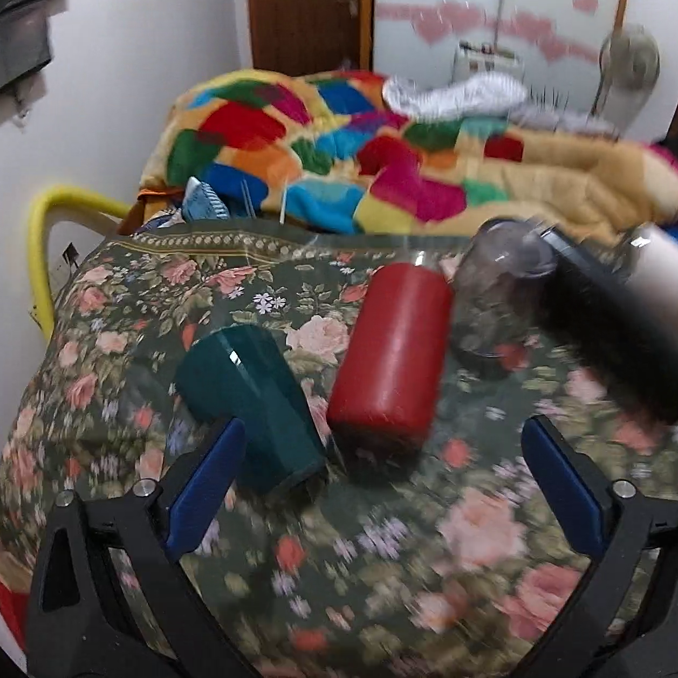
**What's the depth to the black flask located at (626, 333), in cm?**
It's about 19.8 centimetres away.

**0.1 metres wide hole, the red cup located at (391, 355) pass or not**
Yep

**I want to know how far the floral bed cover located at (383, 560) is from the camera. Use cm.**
The floral bed cover located at (383, 560) sits about 16.3 centimetres away.

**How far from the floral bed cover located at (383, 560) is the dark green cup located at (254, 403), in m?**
I'd say 0.121 metres.

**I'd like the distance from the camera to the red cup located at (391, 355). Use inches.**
7.1 inches.

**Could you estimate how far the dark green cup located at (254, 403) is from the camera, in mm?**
Its depth is about 156 millimetres.

